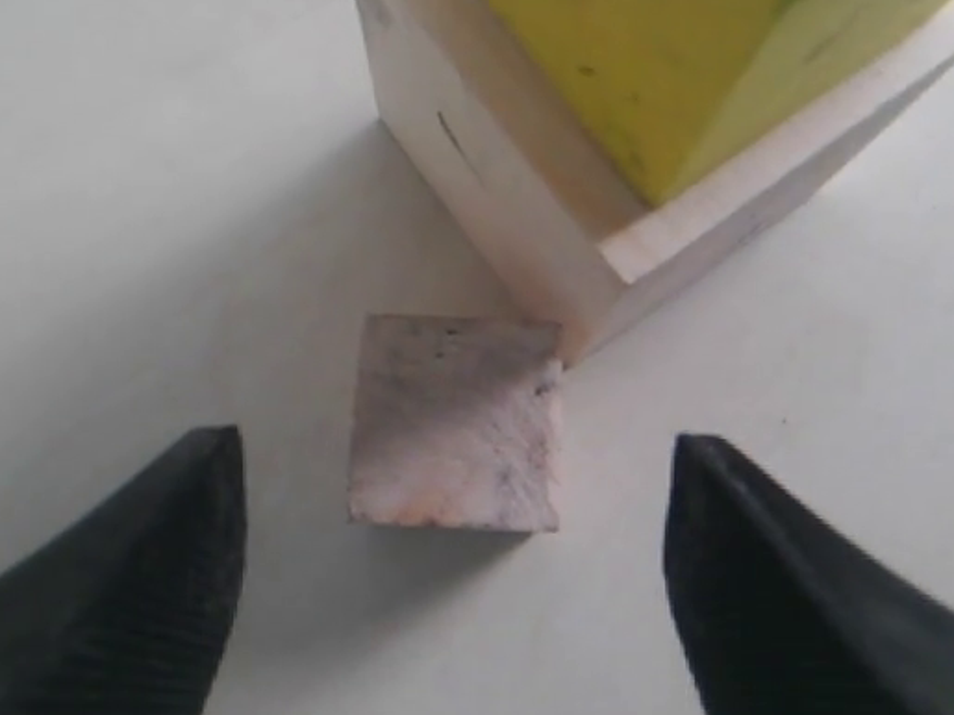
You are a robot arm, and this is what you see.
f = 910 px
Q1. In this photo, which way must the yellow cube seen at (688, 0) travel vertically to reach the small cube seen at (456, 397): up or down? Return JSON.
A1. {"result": "down"}

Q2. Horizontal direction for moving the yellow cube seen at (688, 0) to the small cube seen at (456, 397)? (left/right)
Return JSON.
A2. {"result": "left"}

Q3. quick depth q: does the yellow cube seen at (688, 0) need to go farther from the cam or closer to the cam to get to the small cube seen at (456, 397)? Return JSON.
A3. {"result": "farther"}

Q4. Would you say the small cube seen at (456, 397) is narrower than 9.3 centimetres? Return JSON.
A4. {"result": true}

